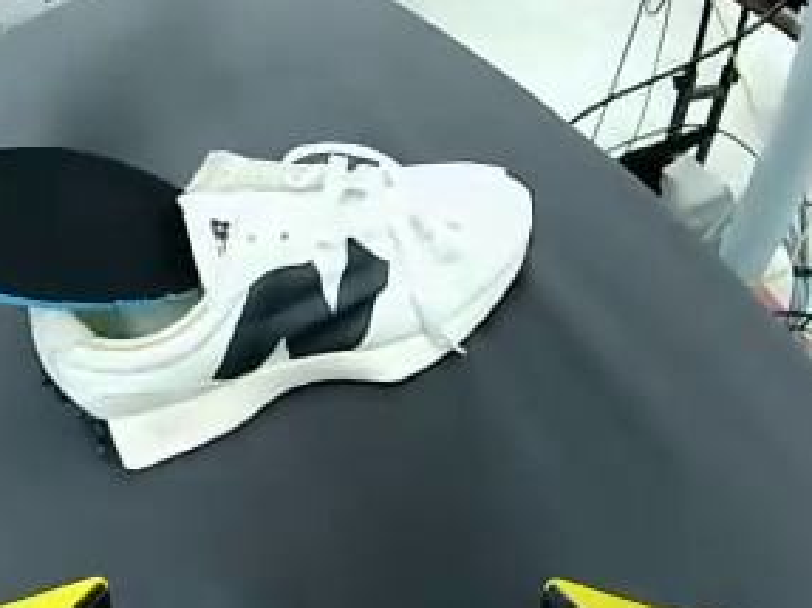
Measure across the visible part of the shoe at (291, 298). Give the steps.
Actual span ≈ 12.1 cm
Endpoints: (245, 160), (319, 380)
Apparent span = sqrt((319 - 245)^2 + (380 - 160)^2) = 232 px
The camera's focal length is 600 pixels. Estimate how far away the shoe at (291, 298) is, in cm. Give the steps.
Distance from the camera = focal length * actual span / apparent span = 600 * 12.1 / 232 = 31.3 cm
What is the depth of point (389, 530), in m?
0.283
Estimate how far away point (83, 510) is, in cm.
30.6
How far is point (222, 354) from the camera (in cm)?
27.6
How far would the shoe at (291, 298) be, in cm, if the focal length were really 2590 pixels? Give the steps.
Distance from the camera = focal length * actual span / apparent span = 2590 * 12.1 / 232 = 135.1 cm
